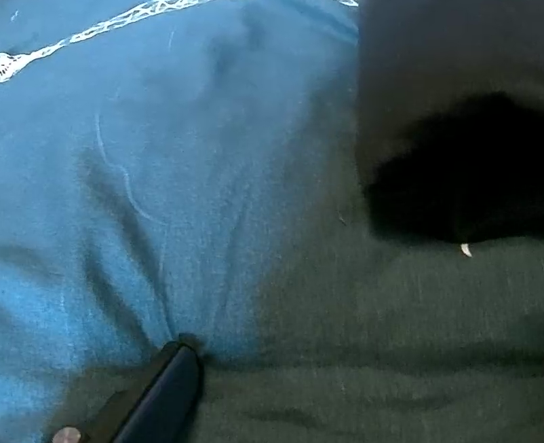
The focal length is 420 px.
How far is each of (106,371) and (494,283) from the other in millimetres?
105

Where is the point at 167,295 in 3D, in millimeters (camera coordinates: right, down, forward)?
(-29, 19, 110)

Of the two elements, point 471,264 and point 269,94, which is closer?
point 471,264

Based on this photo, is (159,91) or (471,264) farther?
(159,91)

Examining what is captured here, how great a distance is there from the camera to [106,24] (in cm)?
24.5

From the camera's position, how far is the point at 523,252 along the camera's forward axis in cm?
9.7

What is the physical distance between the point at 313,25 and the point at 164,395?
0.173 metres

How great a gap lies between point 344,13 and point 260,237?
14.0 centimetres

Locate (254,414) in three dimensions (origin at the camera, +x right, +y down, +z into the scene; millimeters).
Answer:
(-6, 46, 93)

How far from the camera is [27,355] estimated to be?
104 millimetres

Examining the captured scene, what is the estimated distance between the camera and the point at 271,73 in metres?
0.165

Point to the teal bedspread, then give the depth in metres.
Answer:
(121, 128), 0.157 metres

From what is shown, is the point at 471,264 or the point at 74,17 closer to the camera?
the point at 471,264

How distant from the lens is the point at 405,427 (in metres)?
0.081

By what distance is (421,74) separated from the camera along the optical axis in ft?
0.391

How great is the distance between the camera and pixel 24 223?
0.134m

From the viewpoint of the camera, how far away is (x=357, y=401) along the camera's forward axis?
0.088 metres
